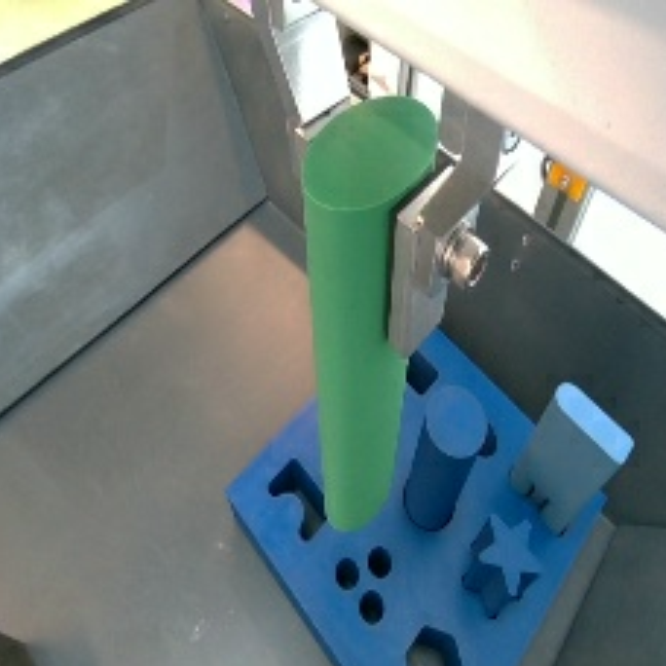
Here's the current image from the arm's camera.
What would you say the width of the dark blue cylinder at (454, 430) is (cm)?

3.9

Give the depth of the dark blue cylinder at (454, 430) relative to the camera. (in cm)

29.4

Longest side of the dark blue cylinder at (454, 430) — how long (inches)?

4.0

